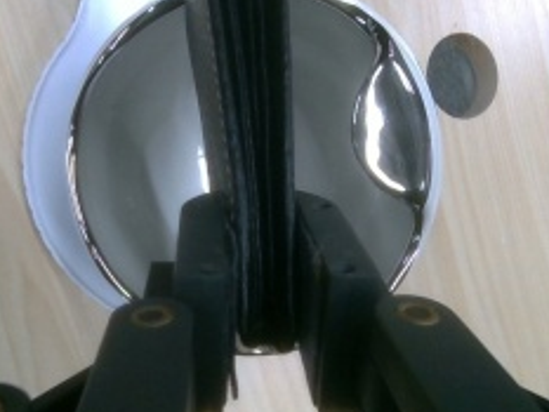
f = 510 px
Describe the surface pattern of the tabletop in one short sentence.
It has a pale, light-brown wood grain.
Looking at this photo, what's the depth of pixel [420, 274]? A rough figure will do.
0.31 m
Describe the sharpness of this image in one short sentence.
The image is somewhat soft and grainy, with little fine detail.
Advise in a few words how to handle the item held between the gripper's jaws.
Keep a firm, steady grip.
